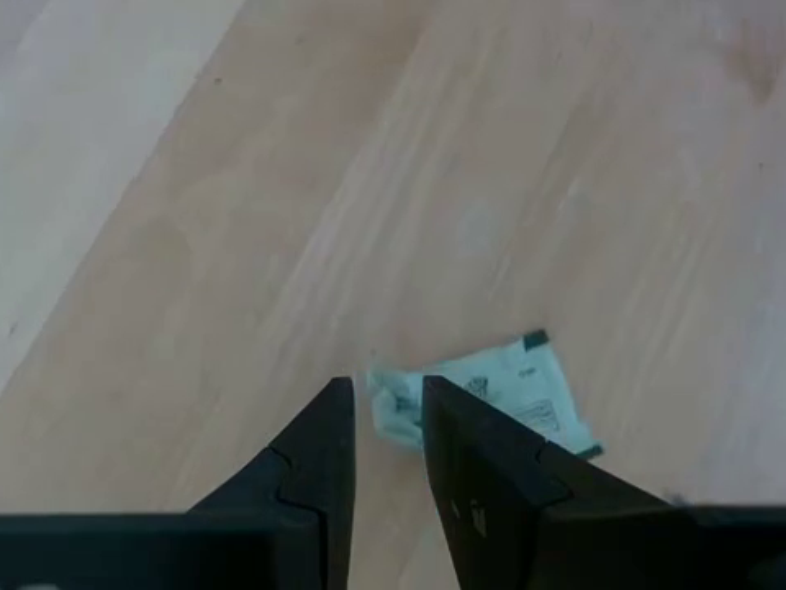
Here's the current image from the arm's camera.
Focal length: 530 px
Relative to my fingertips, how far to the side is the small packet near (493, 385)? From here, 27 millimeters to the right.
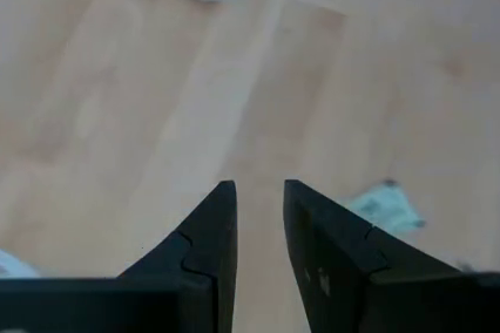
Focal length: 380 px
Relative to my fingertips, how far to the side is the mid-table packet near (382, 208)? From here, 91 millimeters to the right.
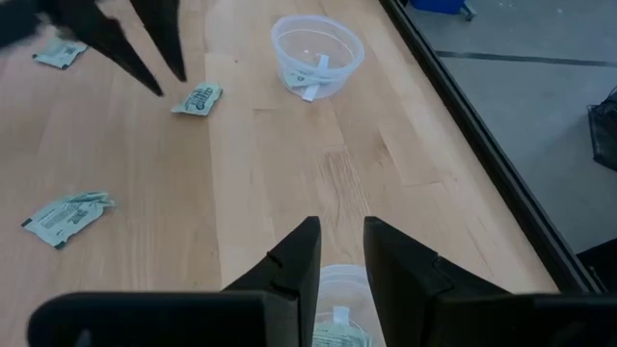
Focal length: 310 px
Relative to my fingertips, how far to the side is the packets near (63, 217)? From here, 196 millimeters to the left.
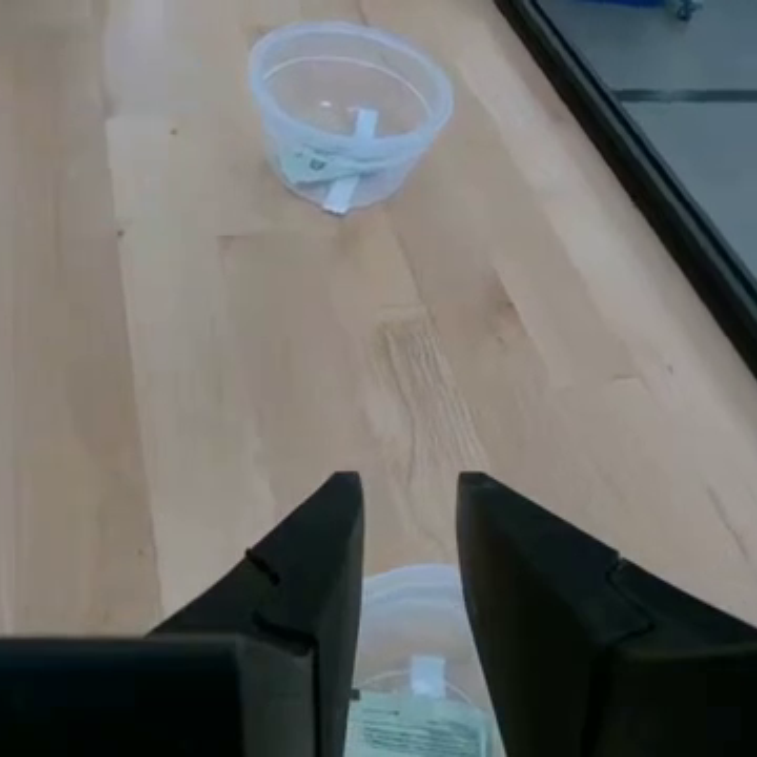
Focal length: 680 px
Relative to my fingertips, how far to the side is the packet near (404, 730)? From here, 11 millimeters to the right.
